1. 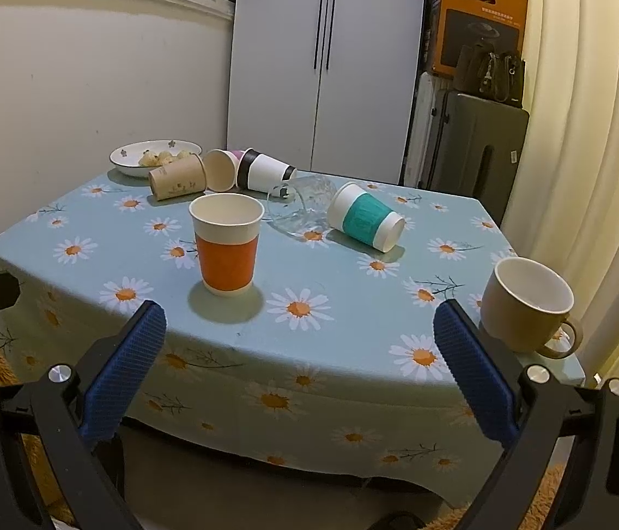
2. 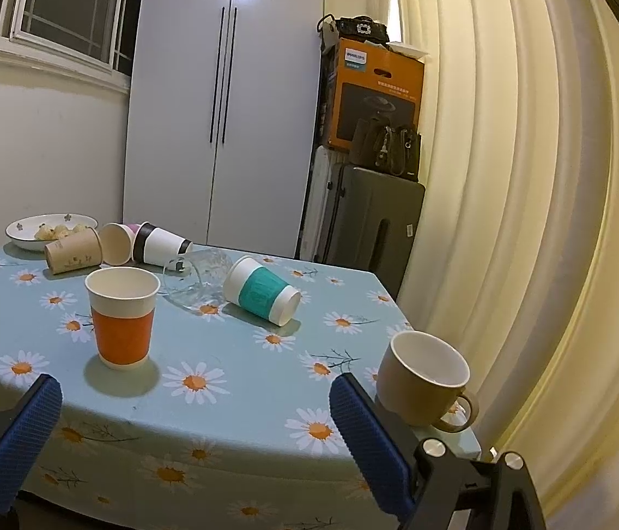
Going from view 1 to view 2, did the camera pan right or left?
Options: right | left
right
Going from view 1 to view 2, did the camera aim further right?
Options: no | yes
yes
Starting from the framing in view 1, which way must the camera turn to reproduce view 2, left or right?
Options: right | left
right
